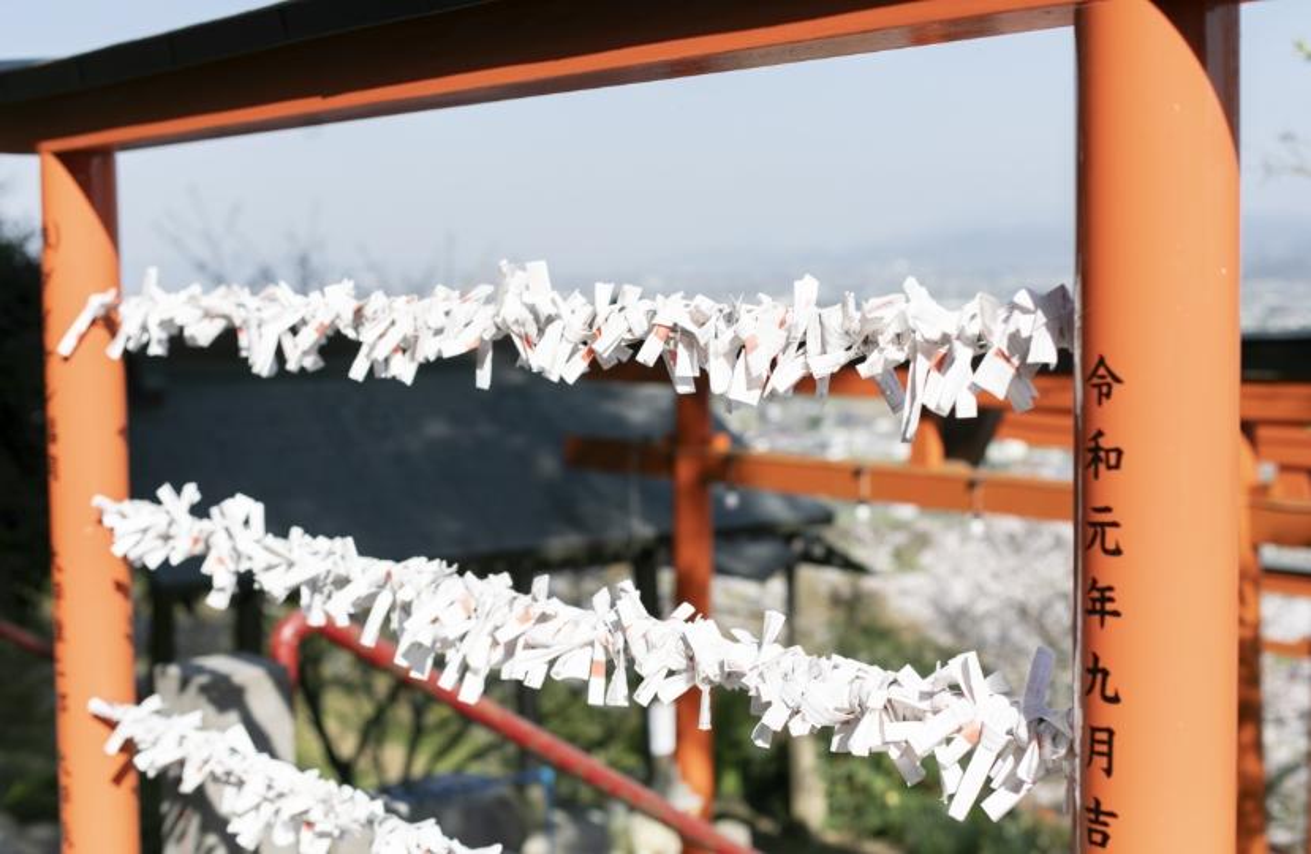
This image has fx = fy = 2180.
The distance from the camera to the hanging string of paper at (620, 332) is 2.89m.
